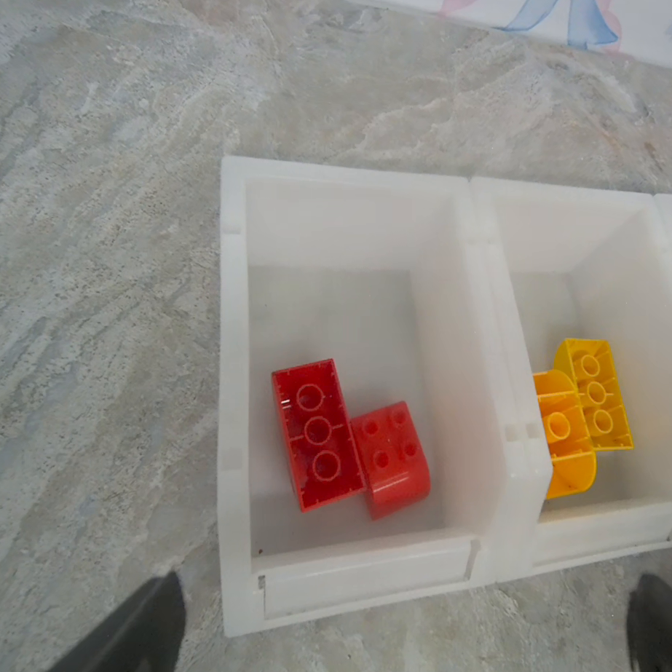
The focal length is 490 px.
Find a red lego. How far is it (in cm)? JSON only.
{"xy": [384, 429], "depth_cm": 25.1}
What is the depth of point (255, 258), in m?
0.28
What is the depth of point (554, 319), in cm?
33.2
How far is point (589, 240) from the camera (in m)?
0.31
